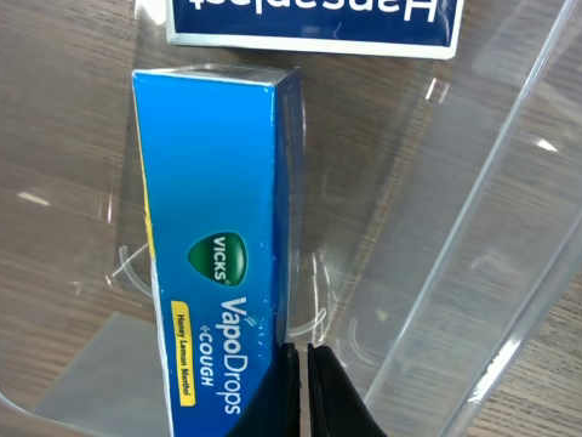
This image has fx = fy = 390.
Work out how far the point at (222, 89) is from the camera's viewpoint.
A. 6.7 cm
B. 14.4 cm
A
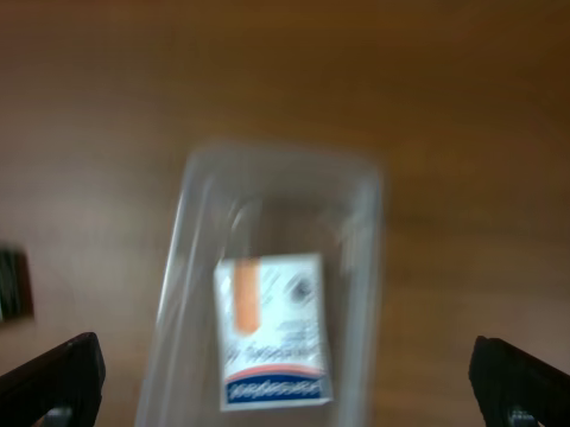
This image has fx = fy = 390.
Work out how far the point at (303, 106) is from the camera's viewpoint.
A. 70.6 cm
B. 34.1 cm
B
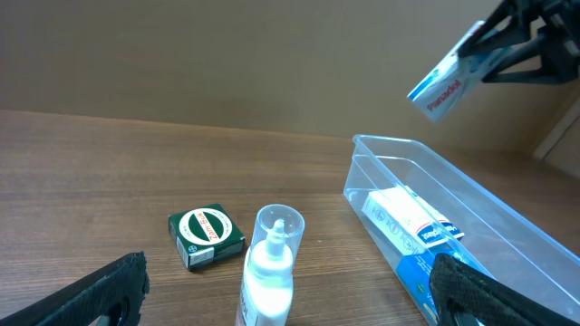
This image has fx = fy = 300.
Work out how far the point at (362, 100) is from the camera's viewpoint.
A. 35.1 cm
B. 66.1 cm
B
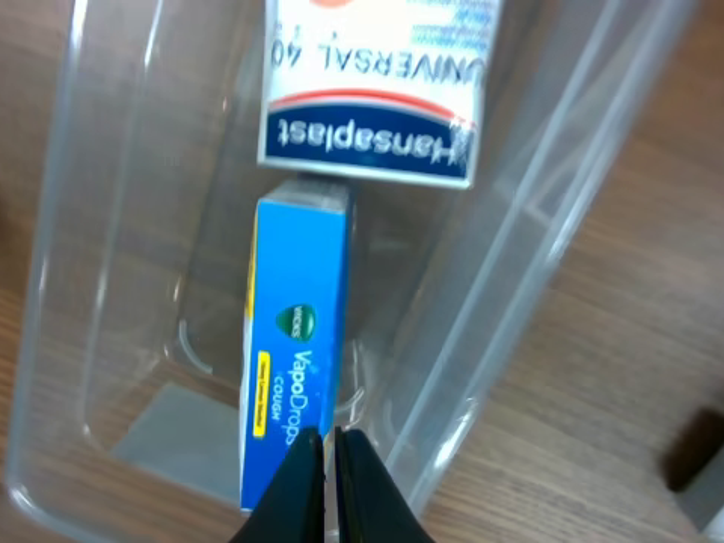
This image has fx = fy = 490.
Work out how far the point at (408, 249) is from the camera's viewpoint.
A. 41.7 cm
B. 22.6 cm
B
